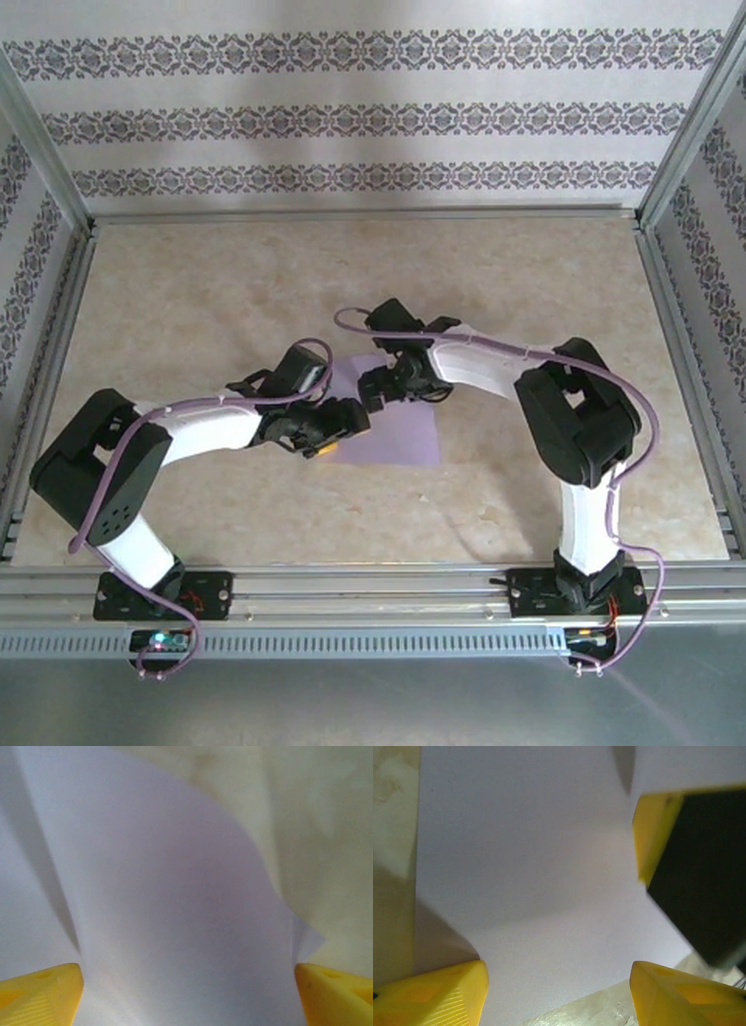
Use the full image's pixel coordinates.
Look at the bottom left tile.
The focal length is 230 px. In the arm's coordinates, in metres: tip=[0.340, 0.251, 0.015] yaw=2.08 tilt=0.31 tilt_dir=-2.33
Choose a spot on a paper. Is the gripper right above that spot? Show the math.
Paper: at (175, 898)
Going straight down, the gripper lands at: (189, 967)
Gap right in the image ≈ -0.006 m
Gap up in the image ≈ 0.031 m
Image right, in the arm's axes = (cos(yaw), sin(yaw)) = (cos(2.08), sin(2.08)) = (-0.487, 0.873)
Image up, in the arm's axes = (-sin(yaw), cos(yaw)) = (-0.873, -0.487)
Move = gap right * image right + gap up * image up = -0.006 * (-0.487, 0.873) + 0.031 * (-0.873, -0.487) = (-0.024, -0.020) m
New position = tip + move = (0.340, 0.251) + (-0.024, -0.020) = (0.316, 0.231) m
Distance to move = sqrt((-0.024)^2 + (-0.020)^2) = 0.031 m
Lined up (within 0.02 m)? 0.031 >= 0.02, so no
